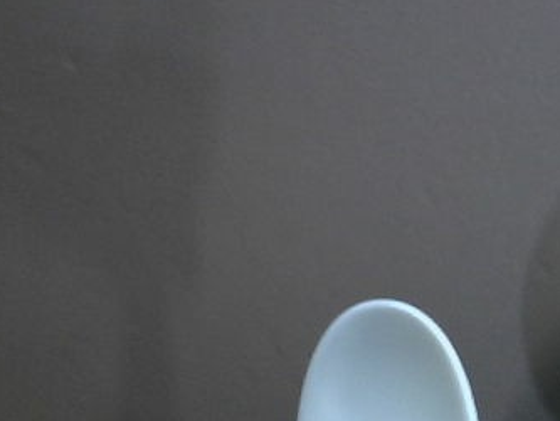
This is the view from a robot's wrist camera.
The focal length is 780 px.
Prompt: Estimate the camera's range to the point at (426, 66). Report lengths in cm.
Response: Estimated at 24.8 centimetres.

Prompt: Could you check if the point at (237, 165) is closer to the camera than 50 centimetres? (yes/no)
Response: yes

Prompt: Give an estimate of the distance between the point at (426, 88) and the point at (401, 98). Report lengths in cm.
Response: It comes to 0.9 centimetres.

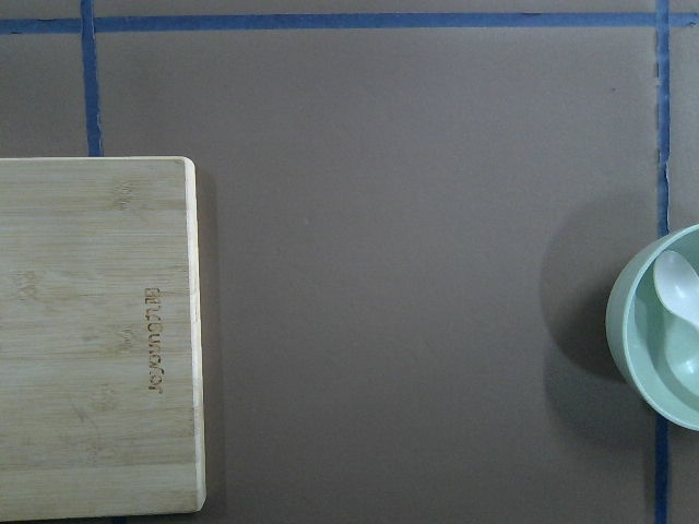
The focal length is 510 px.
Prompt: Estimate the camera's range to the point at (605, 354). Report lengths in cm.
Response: Estimated at 37.5 centimetres.

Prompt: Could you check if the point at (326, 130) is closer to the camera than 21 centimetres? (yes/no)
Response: no

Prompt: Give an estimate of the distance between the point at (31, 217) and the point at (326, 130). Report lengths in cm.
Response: It comes to 20.1 centimetres.

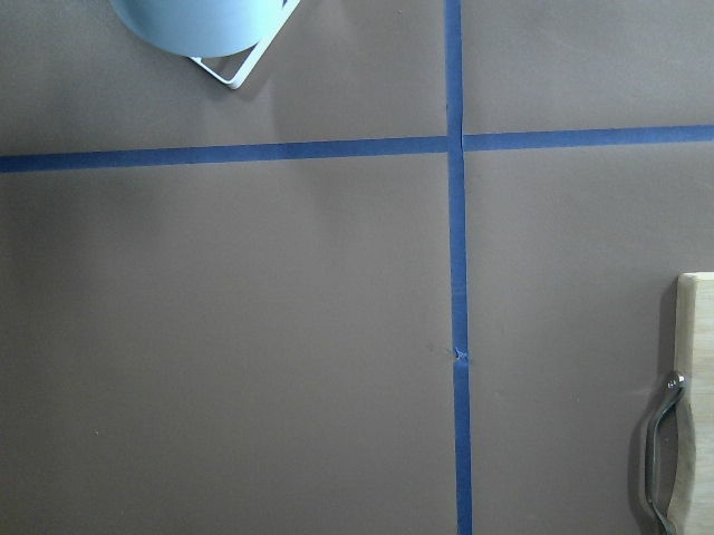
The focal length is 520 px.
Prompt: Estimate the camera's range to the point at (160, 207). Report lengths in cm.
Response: Estimated at 31.9 centimetres.

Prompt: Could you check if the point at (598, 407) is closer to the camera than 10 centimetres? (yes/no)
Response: no

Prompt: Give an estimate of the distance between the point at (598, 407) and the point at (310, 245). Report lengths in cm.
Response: It comes to 21.1 centimetres.

